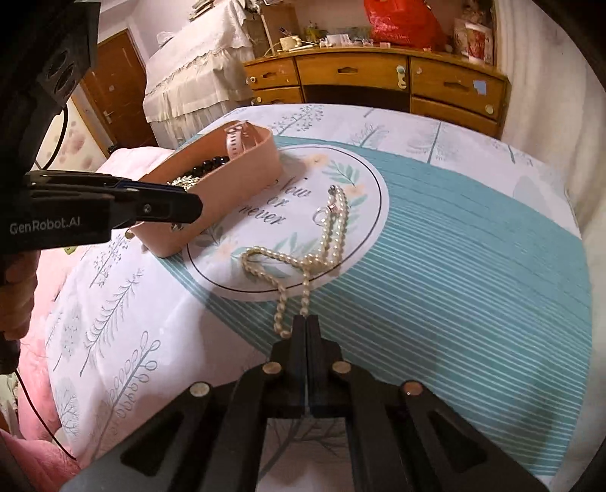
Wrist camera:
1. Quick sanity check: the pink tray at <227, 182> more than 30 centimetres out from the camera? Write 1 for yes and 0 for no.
0
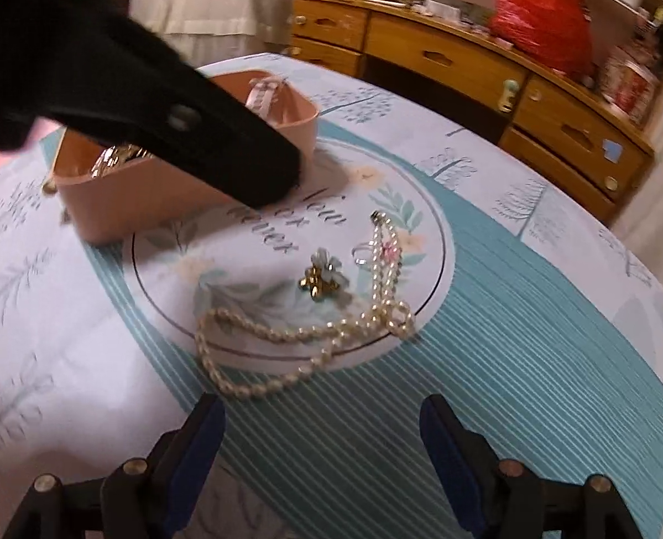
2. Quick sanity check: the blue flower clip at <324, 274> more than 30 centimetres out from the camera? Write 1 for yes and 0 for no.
0
